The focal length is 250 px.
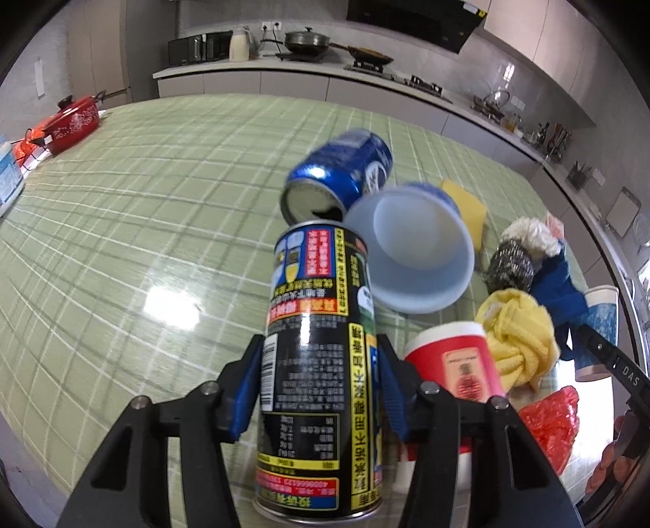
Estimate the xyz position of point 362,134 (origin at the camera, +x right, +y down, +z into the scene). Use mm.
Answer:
(38, -122, 183)

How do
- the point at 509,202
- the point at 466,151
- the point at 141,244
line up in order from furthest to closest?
1. the point at 466,151
2. the point at 509,202
3. the point at 141,244

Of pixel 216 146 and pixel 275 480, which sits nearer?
pixel 275 480

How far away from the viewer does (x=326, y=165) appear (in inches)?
5.85

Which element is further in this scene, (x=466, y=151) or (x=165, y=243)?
(x=466, y=151)

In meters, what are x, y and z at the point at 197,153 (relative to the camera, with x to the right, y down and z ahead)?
(-0.157, -0.162, 0.268)

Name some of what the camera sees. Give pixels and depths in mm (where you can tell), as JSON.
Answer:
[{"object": "black can", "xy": [317, 366], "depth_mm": 81}, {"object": "red pot", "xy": [73, 122]}]

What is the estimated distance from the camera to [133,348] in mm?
134

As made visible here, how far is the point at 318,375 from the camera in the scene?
0.259 ft

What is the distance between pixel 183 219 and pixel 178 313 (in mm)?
97

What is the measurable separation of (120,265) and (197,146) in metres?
0.206

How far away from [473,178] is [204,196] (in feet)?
1.334

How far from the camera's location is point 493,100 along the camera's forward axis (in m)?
1.189

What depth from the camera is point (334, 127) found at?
0.352m

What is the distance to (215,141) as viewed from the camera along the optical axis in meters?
0.290

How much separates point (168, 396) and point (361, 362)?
4.88 inches

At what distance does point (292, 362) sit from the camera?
0.274ft

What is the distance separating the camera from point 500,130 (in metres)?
1.121
